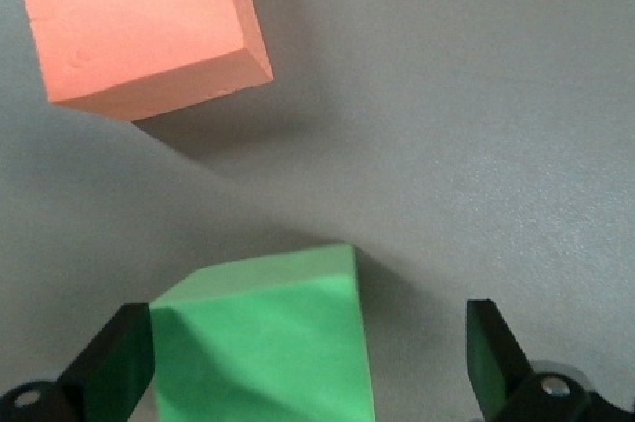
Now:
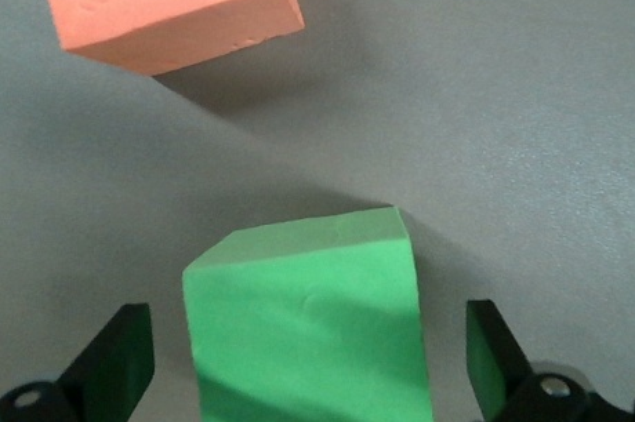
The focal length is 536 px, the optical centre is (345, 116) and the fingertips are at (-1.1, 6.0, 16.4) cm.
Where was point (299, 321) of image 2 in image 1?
[255, 345]
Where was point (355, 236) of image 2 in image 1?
[309, 272]
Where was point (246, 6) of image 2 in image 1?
[216, 65]
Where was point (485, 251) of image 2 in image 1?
[436, 289]
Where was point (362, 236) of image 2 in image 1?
[315, 272]
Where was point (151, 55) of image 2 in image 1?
[130, 105]
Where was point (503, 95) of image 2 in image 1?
[453, 145]
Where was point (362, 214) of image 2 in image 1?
[317, 252]
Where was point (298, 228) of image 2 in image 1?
[259, 265]
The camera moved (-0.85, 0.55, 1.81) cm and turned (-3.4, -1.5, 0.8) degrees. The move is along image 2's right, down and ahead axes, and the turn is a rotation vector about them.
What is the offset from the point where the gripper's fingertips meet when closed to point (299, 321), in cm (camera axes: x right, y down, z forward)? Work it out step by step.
Same point in image 1: (255, 345)
Lens distortion: small
Corrected for the turn = (255, 345) rotated by (3.4, 1.5, -0.8) degrees = (274, 309)
Shift in x = 274 - 299 = -25 px
Pixels from centre = 274 - 345 = -71 px
Depth = (focal length × move right - pixels from centre × move ahead) / shift = (536 × (-0.85) - (-71) × 1.81) / (-25) = (-455.6 - (-128.51)) / (-25) = -327.09 / (-25) = 13.1 cm
Right of the camera = (x - centre x) × depth / focal length = (299 - 345) × 13.1 / 536 = -1.1 cm
Down from the camera = (y - centre y) × depth / focal length = (321 - 116) × 13.1 / 536 = 5.0 cm
Offset = (right, down, depth) - fingertips = (-1.1, 5.0, 13.1) - (-1.1, 6.0, 16.4) = (0.0, -1.0, -3.3) cm
Is that point where the fingertips would close? maybe
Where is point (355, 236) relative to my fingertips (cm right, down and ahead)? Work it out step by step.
Same point in image 1: (309, 272)
Lens distortion: small
Corrected for the turn = (309, 272) rotated by (3.4, 1.5, -0.8) degrees = (325, 238)
Shift in x = 325 - 355 = -30 px
Pixels from centre = 325 - 345 = -20 px
Depth = (focal length × move right - pixels from centre × move ahead) / shift = (536 × (-0.85) - (-20) × 1.81) / (-30) = (-455.6 - (-36.2)) / (-30) = -419.4 / (-30) = 14.0 cm
Right of the camera = (x - centre x) × depth / focal length = (355 - 345) × 14.0 / 536 = 0.3 cm
Down from the camera = (y - centre y) × depth / focal length = (236 - 116) × 14.0 / 536 = 3.1 cm
Offset = (right, down, depth) - fingertips = (0.3, 3.1, 14.0) - (-1.1, 6.0, 16.4) = (1.4, -2.9, -2.4) cm
Is that point where the fingertips would close? no
